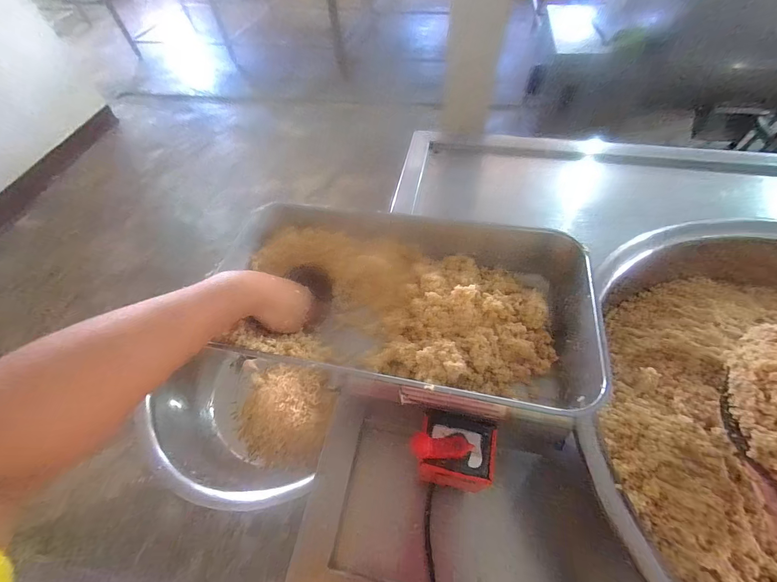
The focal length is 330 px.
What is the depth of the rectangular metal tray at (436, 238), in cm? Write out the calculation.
Opposite edges: (216, 271), (598, 310)
Actual size ≈ 43.1 cm
Size in pixels = √((598 − 216)² + (310 − 271)²) = 384 px
Depth = focal length × actual size / size in pixels = 330 × 43.1 / 384 = 37.0 cm
